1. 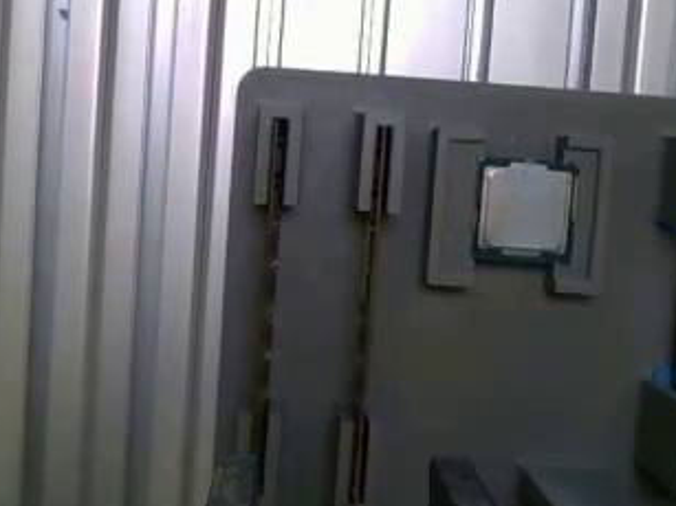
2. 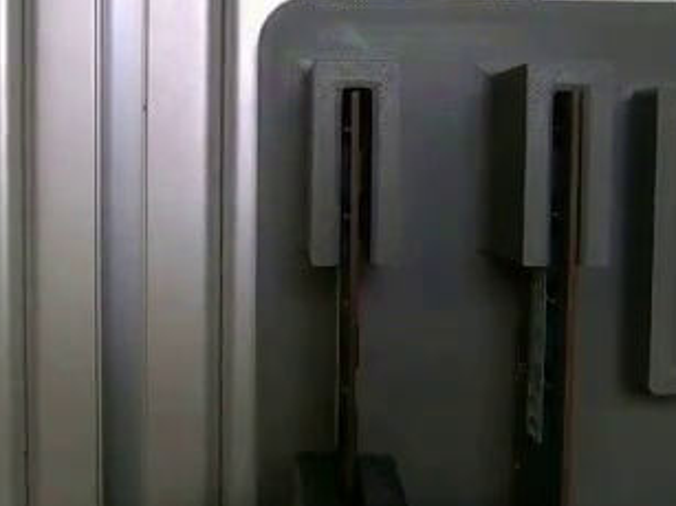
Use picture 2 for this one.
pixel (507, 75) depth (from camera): 160mm.
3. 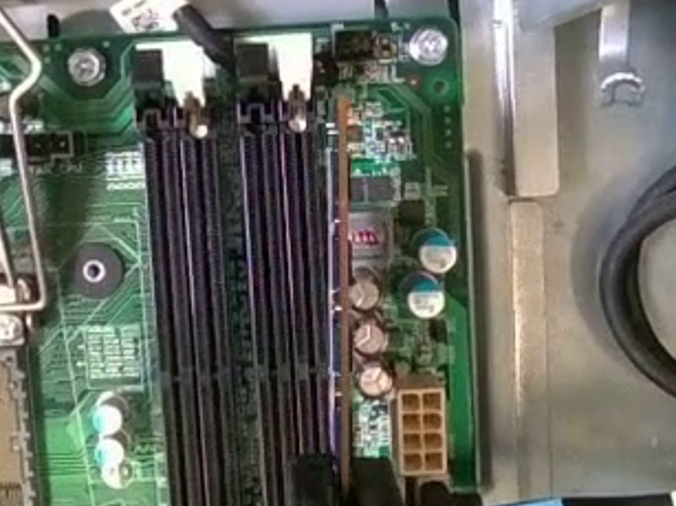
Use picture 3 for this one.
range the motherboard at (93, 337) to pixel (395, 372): 65mm.
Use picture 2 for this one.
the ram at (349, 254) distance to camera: 160mm.
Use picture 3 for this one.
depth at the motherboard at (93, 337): 187mm.
